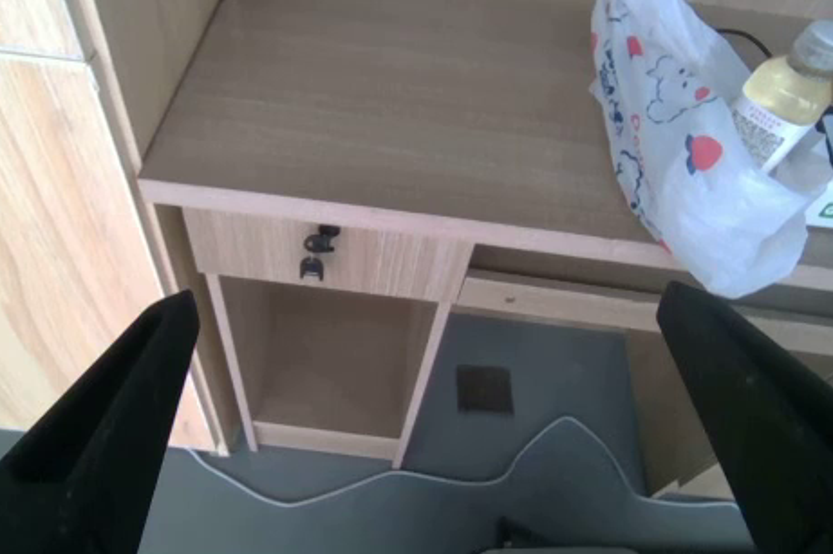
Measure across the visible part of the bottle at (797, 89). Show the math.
Actual size ≈ 5.8 cm
Endpoints: (766, 60), (822, 112)
Apparent size = √((822 − 766)² + (112 − 60)²) = 76 px
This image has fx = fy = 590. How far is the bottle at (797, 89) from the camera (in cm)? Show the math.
Depth = focal length × actual size ÷ apparent size = 590 × 5.8 ÷ 76 = 45.0 cm
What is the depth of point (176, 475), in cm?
105.7
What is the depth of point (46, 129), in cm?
46.8
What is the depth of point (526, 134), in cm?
58.9
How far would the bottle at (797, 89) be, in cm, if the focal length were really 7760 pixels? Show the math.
Depth = focal length × actual size ÷ apparent size = 7760 × 5.8 ÷ 76 = 592.2 cm
